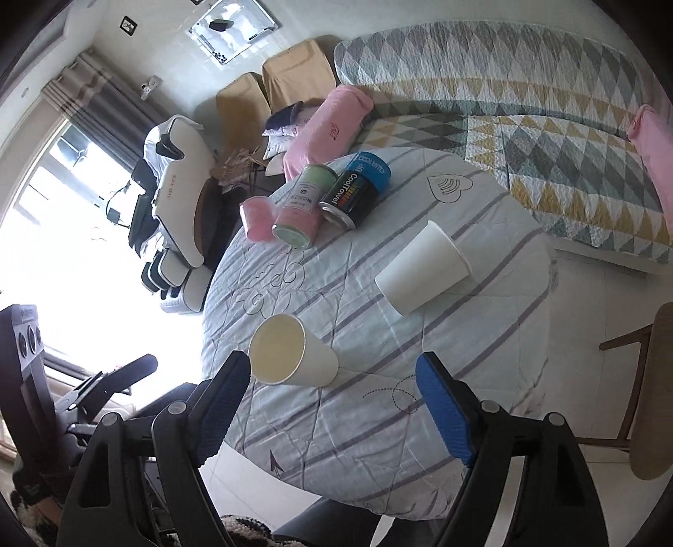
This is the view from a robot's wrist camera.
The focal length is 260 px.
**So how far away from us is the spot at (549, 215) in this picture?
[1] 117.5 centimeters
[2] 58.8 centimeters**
[2] 58.8 centimeters

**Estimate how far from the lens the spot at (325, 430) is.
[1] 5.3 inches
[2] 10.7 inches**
[2] 10.7 inches

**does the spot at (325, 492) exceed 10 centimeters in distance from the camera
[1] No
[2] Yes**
[2] Yes

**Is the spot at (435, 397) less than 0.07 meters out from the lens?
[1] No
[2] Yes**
[1] No

